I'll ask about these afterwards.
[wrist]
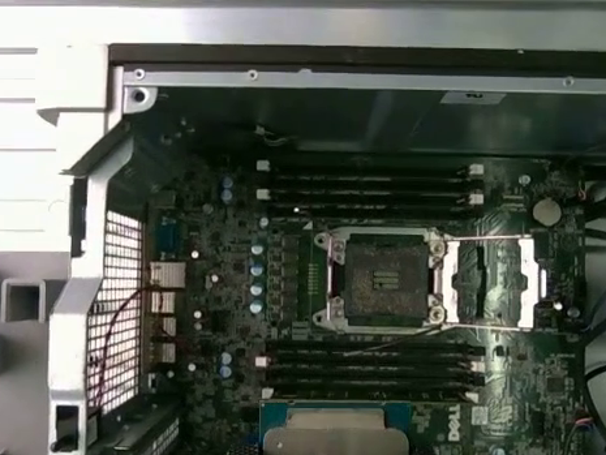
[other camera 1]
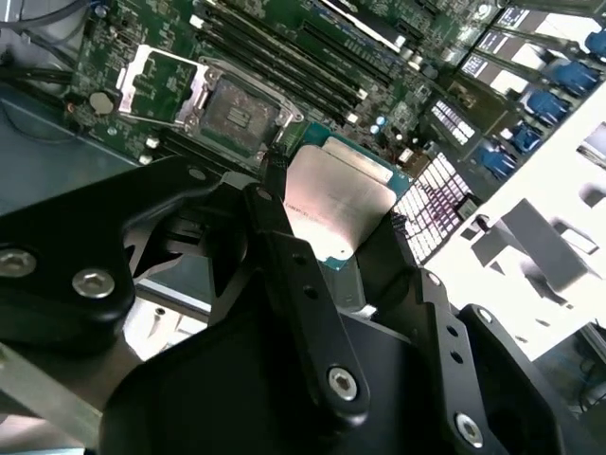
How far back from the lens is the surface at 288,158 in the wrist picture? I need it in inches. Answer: about 14.6 in
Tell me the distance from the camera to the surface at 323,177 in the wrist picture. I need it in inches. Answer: about 14.7 in
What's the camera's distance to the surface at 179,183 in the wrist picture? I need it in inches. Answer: about 14.8 in
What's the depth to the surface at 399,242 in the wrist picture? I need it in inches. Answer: about 14.5 in
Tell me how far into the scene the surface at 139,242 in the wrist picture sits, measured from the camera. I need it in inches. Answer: about 12.9 in
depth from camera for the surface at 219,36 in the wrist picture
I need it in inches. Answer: about 16.2 in
